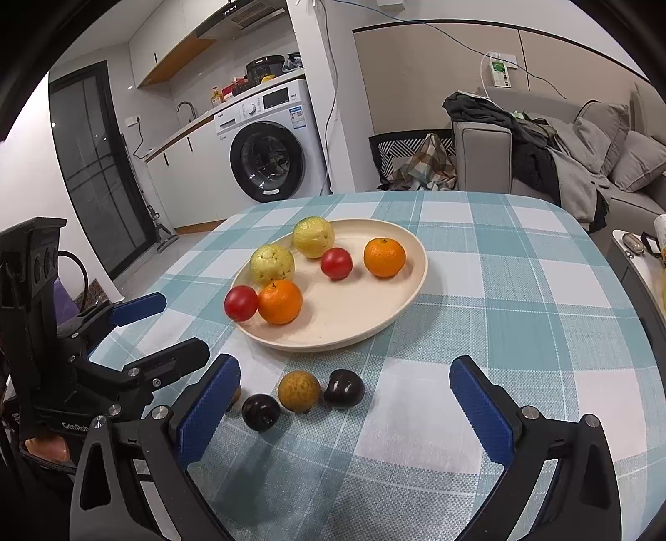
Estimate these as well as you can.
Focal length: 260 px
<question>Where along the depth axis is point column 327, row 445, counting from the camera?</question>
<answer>I'd say 13.9 centimeters.</answer>
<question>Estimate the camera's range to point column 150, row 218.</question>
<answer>189.4 centimeters.</answer>
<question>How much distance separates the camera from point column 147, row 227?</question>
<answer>Roughly 188.9 centimeters.</answer>
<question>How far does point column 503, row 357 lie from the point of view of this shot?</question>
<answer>Depth: 15.8 centimeters.</answer>
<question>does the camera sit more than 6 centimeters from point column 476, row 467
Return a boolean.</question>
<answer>true</answer>
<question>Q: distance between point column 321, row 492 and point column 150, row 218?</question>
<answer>~270.8 centimeters</answer>
